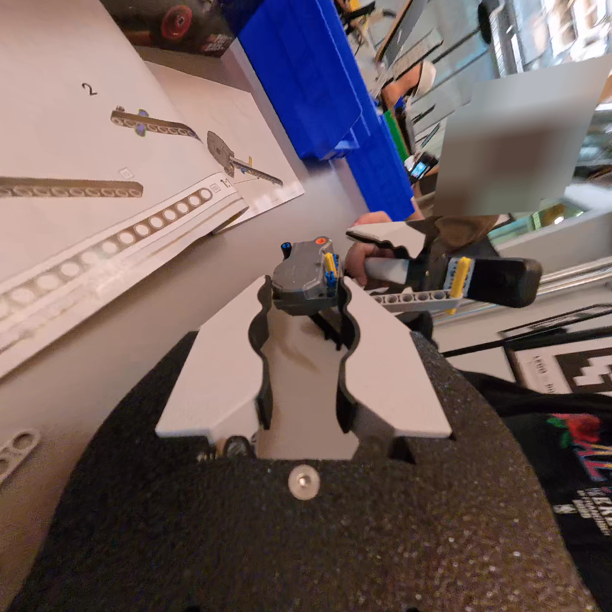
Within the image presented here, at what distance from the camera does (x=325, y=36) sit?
292 millimetres

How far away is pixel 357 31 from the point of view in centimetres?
349.0

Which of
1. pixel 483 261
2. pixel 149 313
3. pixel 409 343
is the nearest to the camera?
pixel 409 343

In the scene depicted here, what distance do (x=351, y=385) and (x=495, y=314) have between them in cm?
426.3

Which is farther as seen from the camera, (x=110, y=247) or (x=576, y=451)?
(x=576, y=451)

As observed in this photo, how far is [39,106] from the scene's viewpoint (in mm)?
104

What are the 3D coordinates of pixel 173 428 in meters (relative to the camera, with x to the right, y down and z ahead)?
(-0.033, 0.030, 0.063)

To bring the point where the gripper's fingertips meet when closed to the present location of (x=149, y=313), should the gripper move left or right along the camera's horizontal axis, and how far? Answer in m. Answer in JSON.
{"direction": "left", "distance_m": 0.085}

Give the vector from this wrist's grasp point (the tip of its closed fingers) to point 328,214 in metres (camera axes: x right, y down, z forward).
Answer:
(0.035, -0.129, 0.253)

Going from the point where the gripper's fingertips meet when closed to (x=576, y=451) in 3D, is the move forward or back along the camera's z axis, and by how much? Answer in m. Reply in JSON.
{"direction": "forward", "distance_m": 0.133}

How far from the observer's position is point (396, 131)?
4.346ft

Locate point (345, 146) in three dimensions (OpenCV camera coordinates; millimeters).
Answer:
(64, -259, 417)

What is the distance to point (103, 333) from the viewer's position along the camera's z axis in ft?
0.392

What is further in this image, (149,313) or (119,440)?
(149,313)

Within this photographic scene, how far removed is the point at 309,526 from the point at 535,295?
27.8 centimetres

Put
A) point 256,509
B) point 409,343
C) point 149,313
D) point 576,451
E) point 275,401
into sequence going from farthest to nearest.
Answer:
point 576,451
point 275,401
point 149,313
point 409,343
point 256,509

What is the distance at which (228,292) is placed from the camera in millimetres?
189

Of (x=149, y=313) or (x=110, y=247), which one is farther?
(x=149, y=313)

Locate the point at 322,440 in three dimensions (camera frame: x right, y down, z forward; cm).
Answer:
(1.4, 11.8, 22.7)

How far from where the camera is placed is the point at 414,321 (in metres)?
0.308

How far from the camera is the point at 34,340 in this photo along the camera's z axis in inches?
3.59

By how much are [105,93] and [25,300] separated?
10.2 cm

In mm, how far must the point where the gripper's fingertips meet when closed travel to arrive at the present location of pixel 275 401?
99

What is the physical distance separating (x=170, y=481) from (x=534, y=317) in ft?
13.760

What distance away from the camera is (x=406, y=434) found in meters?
0.062

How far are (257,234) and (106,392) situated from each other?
16.9 centimetres

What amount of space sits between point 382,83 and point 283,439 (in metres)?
1.333
